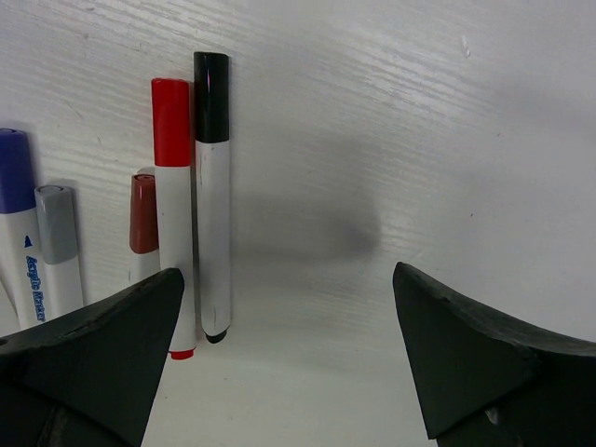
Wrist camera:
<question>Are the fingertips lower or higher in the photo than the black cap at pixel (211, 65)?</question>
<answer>lower</answer>
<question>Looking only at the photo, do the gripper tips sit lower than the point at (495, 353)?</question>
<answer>no</answer>
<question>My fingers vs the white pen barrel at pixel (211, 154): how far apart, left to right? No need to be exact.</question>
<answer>left 1 inch</answer>
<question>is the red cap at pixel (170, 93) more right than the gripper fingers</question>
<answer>no</answer>
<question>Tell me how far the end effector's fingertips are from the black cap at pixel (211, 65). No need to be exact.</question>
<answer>~3 inches</answer>
